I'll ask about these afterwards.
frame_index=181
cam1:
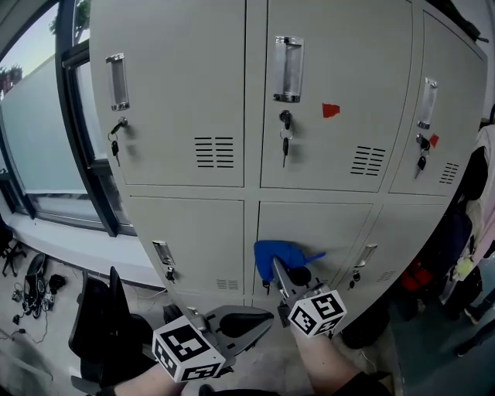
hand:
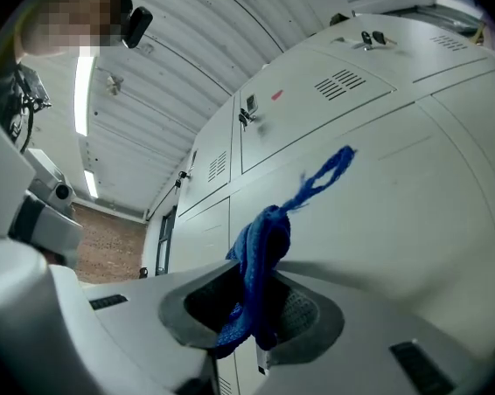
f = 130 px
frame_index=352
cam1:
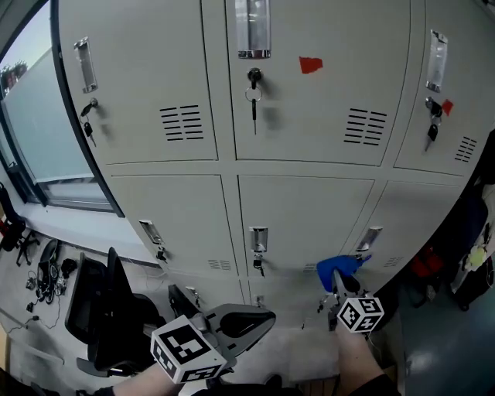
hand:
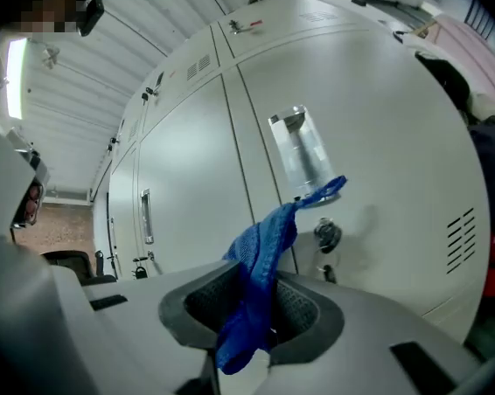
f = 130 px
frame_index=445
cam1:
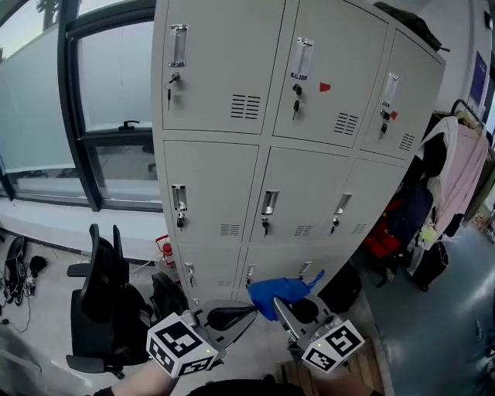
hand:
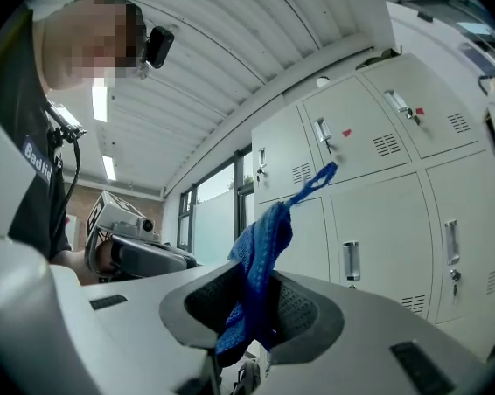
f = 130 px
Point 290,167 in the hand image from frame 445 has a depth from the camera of 49.5 centimeters.
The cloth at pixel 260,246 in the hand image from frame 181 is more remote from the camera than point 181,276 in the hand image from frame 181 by 2.1 centimeters.
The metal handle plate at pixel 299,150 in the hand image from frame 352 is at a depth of 12.0 centimeters.
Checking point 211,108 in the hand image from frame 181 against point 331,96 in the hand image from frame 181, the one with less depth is point 331,96 in the hand image from frame 181.
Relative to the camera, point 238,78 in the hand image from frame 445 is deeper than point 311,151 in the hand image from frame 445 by 77.5 centimeters.
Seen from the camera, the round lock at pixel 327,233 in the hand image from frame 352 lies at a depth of 10.4 centimeters.
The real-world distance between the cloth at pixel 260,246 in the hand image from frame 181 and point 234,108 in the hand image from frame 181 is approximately 44.4 centimeters.
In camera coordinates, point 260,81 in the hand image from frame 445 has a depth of 126.3 centimeters.
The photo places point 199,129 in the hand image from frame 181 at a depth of 167.8 centimeters.
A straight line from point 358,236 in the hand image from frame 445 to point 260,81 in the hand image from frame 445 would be 177.6 centimeters long.
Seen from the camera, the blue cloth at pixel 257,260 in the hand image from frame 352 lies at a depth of 8.7 centimeters.
